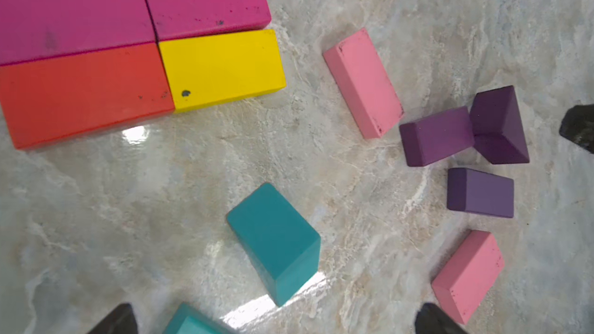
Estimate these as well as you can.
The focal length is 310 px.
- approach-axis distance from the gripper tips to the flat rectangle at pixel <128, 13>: 83 millimeters
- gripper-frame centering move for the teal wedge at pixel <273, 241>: 2 millimeters left, 23 millimeters down
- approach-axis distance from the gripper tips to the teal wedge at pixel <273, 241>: 53 millimeters
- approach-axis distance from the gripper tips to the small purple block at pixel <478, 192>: 127 millimeters
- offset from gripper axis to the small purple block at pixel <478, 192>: 148 millimeters right, 50 millimeters down
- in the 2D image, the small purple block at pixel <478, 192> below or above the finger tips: above
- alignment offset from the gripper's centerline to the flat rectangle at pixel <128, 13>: 65 millimeters left, 72 millimeters up
